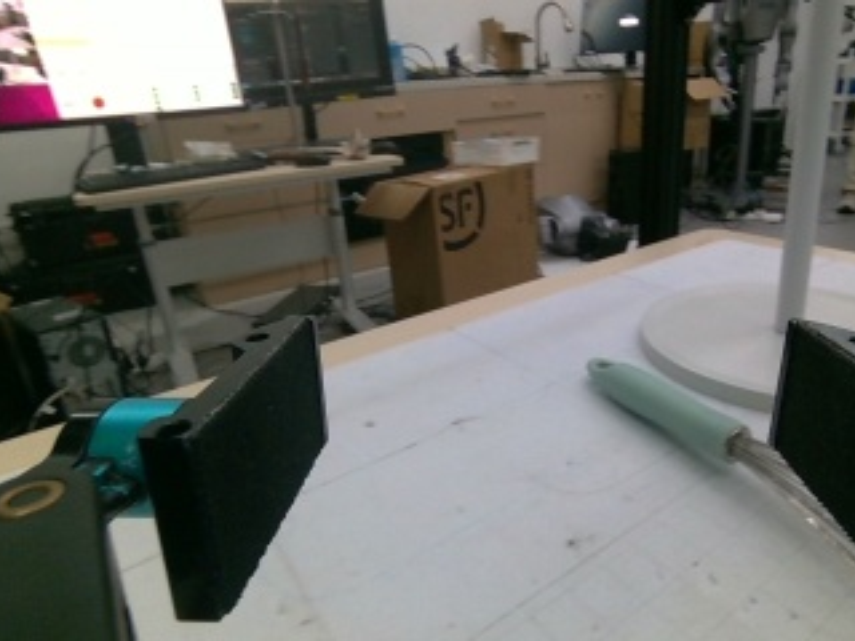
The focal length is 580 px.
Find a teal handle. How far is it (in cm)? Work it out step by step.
Pixel: (634, 388)
Opposite edges: (652, 423), (674, 386)
Span in the image = sqrt((674 - 652)**2 + (423 - 386)**2) = 43 px
Physical span ~ 2.4 cm
Distance = focal length * physical span / span in the image = 580 * 2.4 / 43 = 32.4 cm
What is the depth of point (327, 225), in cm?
202.7
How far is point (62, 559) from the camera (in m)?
0.051
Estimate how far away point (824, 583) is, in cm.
23.1
